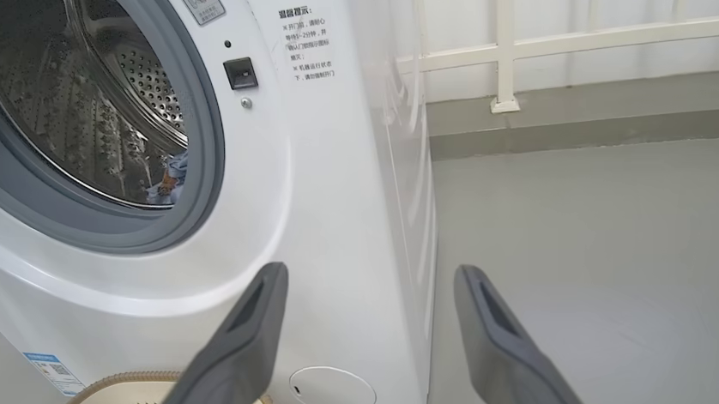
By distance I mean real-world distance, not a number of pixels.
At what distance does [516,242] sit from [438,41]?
22.62 inches

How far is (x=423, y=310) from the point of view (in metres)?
0.52

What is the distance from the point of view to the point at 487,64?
3.623ft

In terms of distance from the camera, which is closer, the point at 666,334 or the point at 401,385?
the point at 401,385

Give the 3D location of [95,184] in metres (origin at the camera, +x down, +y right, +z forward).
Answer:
(-0.021, -0.329, 0.518)

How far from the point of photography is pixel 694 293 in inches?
23.82

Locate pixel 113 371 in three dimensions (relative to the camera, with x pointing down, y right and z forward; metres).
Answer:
(0.232, -0.334, 0.559)

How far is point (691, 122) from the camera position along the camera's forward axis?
0.96m

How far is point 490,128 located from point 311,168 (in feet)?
2.73

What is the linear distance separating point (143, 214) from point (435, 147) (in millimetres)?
768

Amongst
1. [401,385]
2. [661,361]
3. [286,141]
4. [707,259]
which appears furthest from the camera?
[707,259]

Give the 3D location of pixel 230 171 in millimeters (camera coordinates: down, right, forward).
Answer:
(-26, -112, 368)

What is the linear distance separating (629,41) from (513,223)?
1.878 ft

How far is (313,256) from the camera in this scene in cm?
37.8

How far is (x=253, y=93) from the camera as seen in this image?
320 mm

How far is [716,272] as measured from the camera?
0.63 m

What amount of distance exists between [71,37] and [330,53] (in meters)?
0.55

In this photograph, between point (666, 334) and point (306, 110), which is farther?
point (666, 334)

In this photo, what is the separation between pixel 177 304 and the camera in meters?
0.47

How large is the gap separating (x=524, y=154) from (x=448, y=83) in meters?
0.28

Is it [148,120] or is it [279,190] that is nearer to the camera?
[279,190]

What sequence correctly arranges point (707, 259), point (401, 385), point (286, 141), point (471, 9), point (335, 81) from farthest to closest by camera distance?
point (471, 9)
point (707, 259)
point (401, 385)
point (286, 141)
point (335, 81)

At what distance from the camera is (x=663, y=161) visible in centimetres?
91.9
